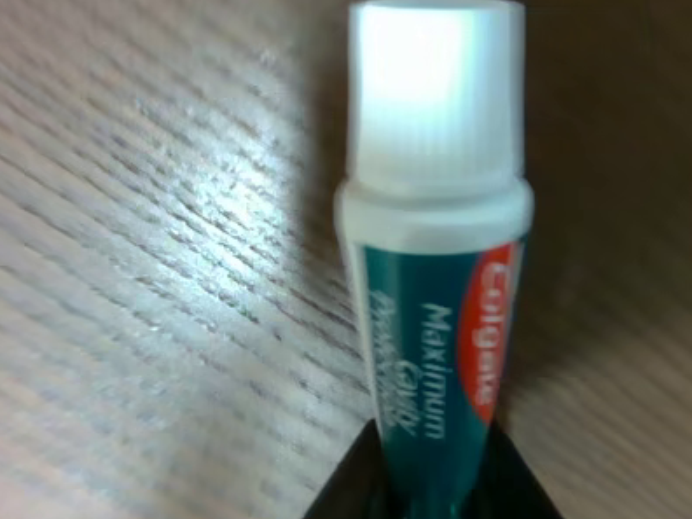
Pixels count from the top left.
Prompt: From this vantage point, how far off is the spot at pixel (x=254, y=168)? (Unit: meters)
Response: 0.092

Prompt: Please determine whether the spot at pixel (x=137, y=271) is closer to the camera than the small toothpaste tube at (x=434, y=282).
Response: no

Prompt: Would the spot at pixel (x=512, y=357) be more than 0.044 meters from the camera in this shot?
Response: yes

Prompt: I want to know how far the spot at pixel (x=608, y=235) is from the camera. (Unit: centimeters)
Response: 8.8

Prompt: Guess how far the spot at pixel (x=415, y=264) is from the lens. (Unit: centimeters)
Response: 6.4

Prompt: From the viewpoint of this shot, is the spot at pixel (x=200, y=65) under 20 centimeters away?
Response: yes

